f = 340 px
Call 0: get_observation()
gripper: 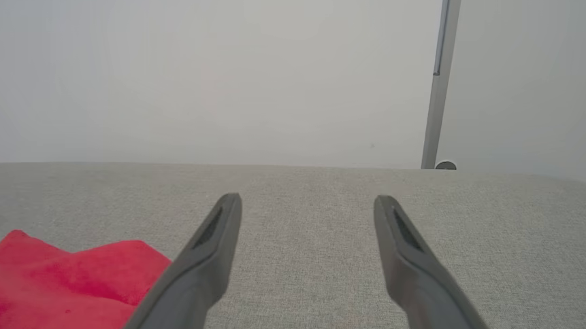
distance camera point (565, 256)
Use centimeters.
29.9 centimetres

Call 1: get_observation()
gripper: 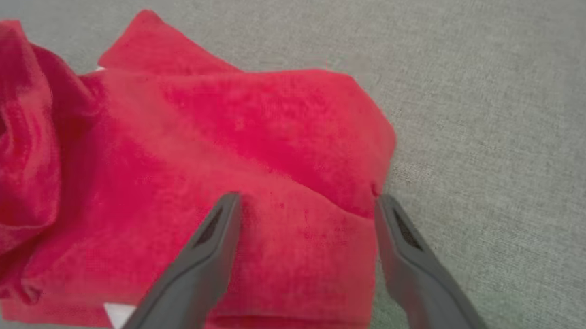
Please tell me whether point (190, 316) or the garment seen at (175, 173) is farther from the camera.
the garment seen at (175, 173)

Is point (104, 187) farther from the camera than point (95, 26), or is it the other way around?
point (95, 26)

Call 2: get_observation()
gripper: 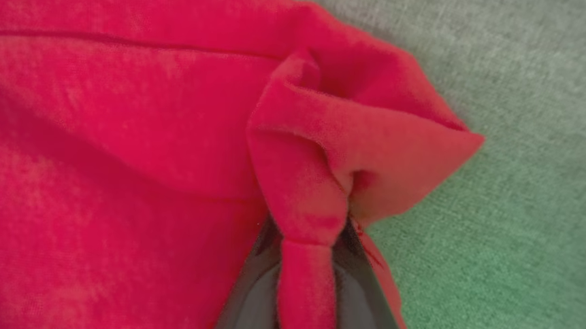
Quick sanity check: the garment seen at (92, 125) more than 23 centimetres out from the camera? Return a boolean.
false

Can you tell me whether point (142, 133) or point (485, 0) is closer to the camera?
point (485, 0)

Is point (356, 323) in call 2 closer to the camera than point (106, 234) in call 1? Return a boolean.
true

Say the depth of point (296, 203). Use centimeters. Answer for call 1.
11.7 centimetres

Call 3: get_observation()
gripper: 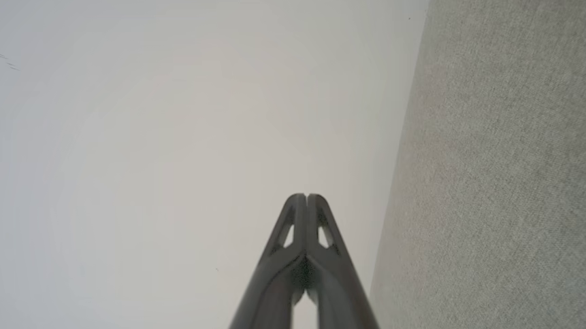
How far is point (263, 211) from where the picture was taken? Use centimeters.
70.3 centimetres

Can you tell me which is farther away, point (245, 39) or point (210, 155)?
point (210, 155)

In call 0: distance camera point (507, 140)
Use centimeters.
71.8 centimetres

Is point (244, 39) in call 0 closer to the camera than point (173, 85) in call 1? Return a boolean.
false

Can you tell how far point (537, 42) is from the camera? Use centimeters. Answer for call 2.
7.4 centimetres

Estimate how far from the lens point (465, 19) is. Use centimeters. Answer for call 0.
62.0 centimetres

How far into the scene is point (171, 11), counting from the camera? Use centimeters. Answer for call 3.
51.1 centimetres

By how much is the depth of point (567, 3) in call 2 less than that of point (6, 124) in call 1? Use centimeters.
5.3 centimetres

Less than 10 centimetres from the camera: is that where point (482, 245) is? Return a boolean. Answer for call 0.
false

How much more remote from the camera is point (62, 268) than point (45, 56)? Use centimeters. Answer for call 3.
21.7 centimetres

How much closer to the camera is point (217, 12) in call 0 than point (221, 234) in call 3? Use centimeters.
11.3 centimetres

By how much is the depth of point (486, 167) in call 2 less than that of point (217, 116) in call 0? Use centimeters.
60.5 centimetres

